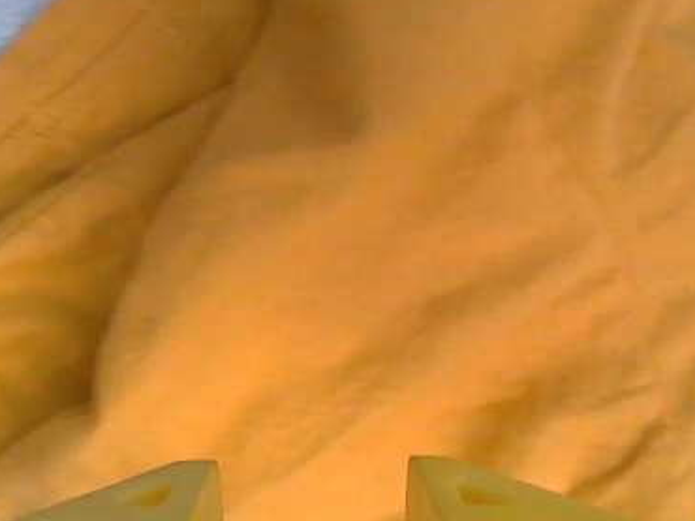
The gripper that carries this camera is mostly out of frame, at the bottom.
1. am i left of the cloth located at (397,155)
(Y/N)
Y.
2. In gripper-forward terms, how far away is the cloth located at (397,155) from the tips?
8.3 centimeters.
